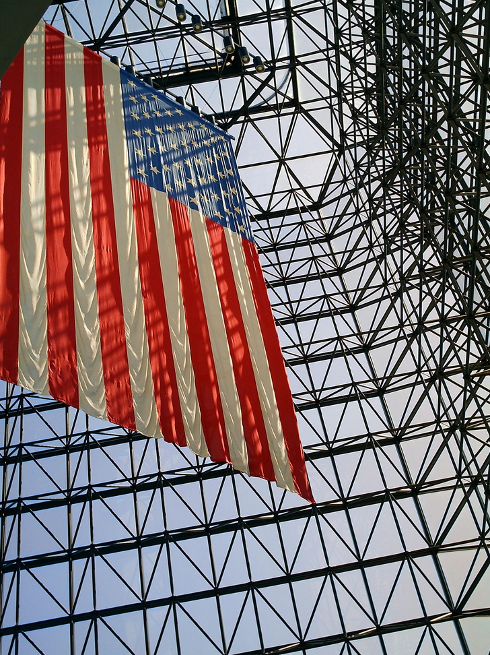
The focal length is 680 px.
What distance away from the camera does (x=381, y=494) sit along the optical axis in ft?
69.5

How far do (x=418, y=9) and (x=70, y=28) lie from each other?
457 inches

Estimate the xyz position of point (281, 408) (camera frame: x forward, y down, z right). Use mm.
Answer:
(13495, 1580, 709)

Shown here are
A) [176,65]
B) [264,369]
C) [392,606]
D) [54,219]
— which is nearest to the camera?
[54,219]

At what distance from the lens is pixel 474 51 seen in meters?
17.5

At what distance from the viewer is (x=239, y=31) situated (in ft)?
73.7

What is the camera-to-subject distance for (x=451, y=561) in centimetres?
1987

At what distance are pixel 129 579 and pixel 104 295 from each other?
496 inches

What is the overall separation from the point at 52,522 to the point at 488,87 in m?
18.1

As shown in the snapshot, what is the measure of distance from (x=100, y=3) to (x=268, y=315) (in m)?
13.0

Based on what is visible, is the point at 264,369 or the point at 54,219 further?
the point at 264,369

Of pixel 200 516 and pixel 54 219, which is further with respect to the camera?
pixel 200 516

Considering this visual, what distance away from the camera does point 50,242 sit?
11349 mm

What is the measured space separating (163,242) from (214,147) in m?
4.45

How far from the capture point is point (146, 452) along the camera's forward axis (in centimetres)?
2297

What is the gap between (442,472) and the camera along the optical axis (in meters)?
20.9

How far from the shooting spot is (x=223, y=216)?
607 inches

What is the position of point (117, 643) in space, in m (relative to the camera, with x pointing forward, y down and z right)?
(20.20, 9.21, -3.72)

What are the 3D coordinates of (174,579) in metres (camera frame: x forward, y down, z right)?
(20.88, 7.62, -2.12)

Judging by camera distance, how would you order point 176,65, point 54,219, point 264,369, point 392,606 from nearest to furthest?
point 54,219, point 264,369, point 392,606, point 176,65

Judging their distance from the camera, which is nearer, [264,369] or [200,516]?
[264,369]

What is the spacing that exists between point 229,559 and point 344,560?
3472 millimetres

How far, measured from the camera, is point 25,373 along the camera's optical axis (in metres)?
9.90
